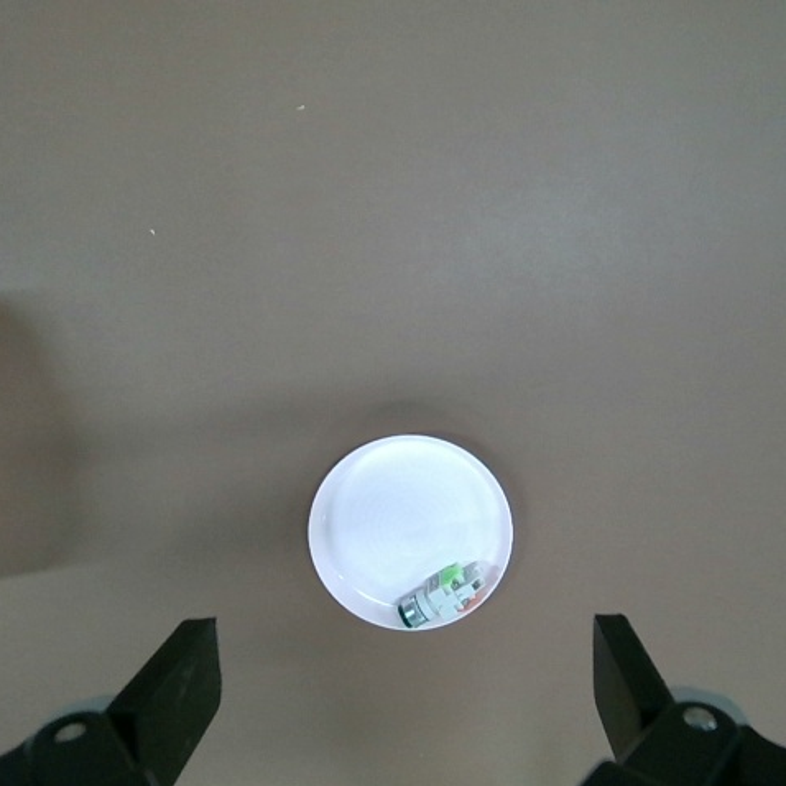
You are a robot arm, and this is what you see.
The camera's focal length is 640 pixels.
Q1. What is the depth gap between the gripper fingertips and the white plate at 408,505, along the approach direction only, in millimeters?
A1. 413 millimeters along the approach axis.

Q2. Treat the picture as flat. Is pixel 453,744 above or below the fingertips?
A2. Pixel 453,744 appears below the fingertips in the picture.

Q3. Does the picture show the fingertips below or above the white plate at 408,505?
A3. The fingertips appear below the white plate at 408,505 in the picture.

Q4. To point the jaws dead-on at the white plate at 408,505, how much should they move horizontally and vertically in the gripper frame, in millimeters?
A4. It's 21 millimeters left and 88 millimeters down.

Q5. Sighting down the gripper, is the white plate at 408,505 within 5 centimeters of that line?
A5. no

